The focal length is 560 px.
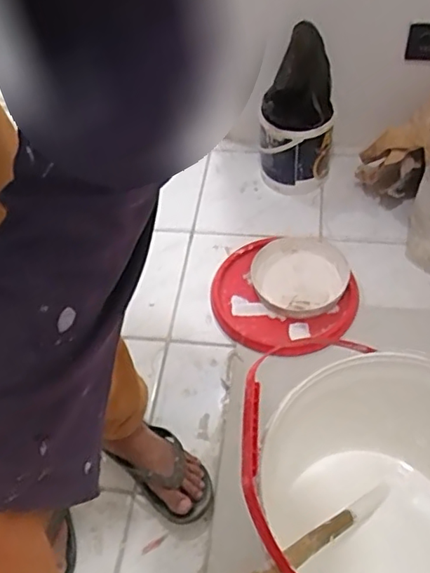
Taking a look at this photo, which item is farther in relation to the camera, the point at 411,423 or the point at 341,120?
the point at 341,120

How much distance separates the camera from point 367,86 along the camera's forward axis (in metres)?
1.43

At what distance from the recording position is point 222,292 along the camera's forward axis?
125.0cm

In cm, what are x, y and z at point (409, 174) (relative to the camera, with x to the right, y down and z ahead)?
(45.1, -25.9, 127.7)

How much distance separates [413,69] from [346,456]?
0.92 meters

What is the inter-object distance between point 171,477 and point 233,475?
0.11m

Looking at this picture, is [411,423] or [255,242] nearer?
[411,423]

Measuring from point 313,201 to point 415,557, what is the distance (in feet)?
2.81

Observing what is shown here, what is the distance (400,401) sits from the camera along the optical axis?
0.77 m

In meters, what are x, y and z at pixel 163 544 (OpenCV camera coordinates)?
(-0.086, 0.434, 0.957)

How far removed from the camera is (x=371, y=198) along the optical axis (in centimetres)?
145.1

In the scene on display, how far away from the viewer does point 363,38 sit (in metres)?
1.39

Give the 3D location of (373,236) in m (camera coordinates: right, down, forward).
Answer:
(0.415, -0.132, 1.446)

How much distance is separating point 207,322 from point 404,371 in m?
0.56

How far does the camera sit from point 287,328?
1.16m

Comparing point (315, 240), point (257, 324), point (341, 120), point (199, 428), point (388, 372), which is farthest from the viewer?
point (341, 120)

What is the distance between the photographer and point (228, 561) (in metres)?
0.88

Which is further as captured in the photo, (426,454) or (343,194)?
(343,194)

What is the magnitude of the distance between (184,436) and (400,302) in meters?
0.58

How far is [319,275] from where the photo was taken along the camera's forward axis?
4.112 feet

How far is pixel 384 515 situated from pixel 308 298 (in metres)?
0.46

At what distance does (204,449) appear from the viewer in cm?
104.5

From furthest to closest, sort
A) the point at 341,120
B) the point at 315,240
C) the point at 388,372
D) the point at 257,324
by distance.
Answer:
1. the point at 341,120
2. the point at 315,240
3. the point at 257,324
4. the point at 388,372
